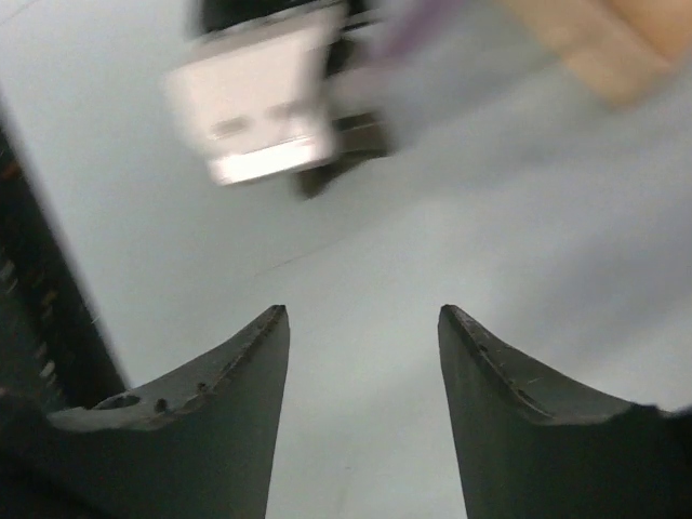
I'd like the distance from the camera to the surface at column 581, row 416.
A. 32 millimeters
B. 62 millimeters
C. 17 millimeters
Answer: B
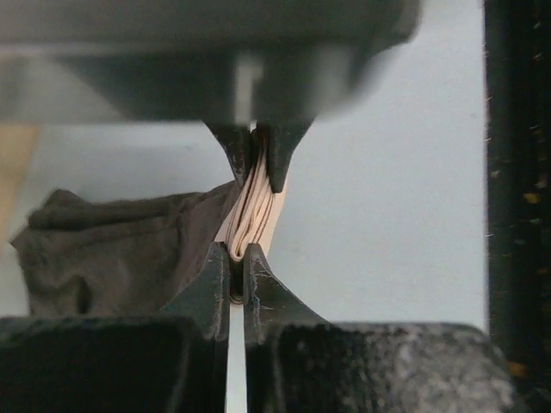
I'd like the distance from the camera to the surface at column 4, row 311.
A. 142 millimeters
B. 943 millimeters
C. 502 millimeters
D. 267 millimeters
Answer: D
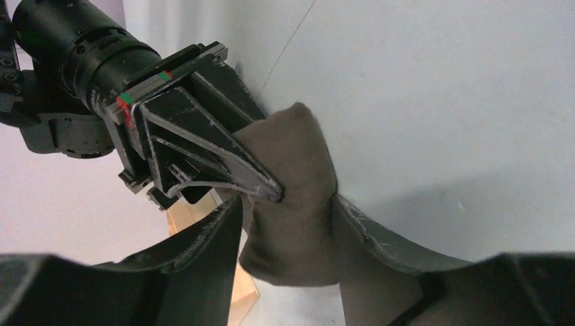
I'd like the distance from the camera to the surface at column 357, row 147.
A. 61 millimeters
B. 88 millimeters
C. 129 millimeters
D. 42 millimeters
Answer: C
